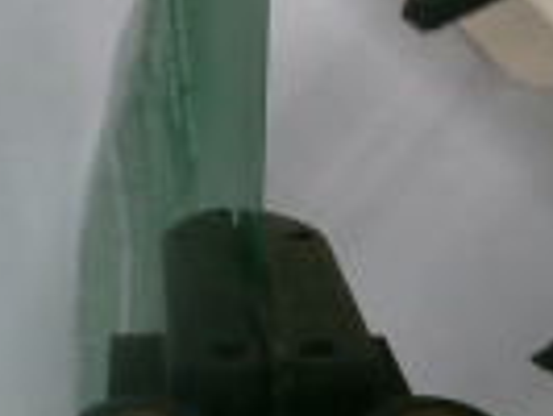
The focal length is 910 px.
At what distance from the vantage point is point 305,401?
0.082 meters

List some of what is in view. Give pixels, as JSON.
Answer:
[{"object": "pouch", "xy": [214, 43]}]

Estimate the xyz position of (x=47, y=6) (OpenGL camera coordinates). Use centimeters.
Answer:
(-8.4, 7.4, -32.5)

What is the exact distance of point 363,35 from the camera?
0.363 meters

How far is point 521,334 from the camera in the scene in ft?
1.160

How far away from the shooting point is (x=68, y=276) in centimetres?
30.3

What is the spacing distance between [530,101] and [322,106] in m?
0.089

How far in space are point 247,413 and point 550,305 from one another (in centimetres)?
29.8

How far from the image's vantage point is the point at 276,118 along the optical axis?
1.123 ft

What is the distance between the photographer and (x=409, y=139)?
35.8cm

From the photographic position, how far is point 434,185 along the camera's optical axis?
357mm

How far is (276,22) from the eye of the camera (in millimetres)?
352

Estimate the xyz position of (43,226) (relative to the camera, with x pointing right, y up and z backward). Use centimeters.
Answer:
(-8.1, -0.6, -30.4)
